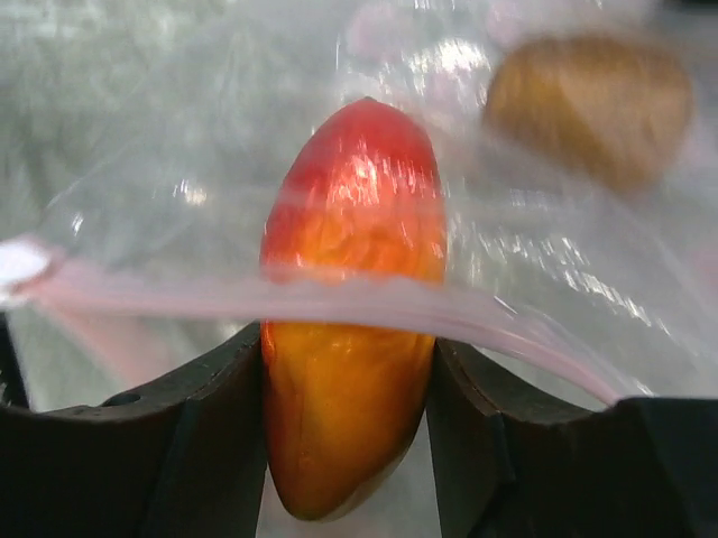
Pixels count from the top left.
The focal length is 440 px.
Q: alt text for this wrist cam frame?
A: A gripper holds a red and orange oblong object at a clear plastic bag, with a blurry brownish object off to one side.
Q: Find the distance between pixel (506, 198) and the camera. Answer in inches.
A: about 6.7 inches
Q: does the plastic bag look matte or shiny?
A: It looks shiny, with bright wrinkly glints across the clear plastic.
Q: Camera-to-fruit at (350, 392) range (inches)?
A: about 4.0 inches
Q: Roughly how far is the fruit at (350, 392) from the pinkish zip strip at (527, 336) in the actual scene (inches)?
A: about 3.3 inches
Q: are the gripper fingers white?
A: No, the gripper fingers are black.
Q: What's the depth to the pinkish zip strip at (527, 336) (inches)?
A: about 6.3 inches
